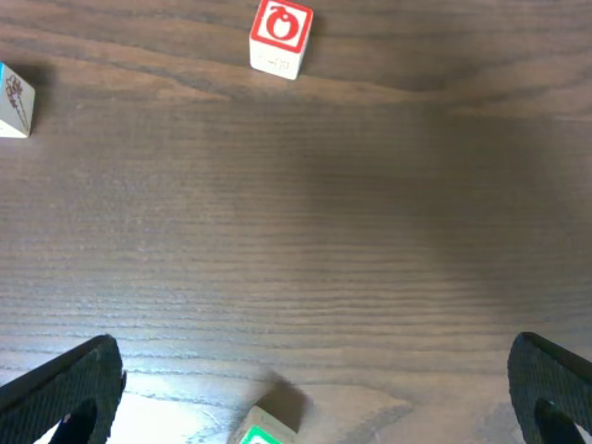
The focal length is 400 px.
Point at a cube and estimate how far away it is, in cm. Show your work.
Location: (281, 53)
Opposite edges: (251, 29), (306, 45)
Apparent span = √((306 - 251)² + (45 - 29)²) = 57 px
True span ≈ 3.1 cm
Depth = focal length · true span / apparent span = 400 · 3.1 / 57 = 21.8 cm
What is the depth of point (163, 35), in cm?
24.4
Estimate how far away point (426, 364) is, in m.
0.23
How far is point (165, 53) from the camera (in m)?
0.24
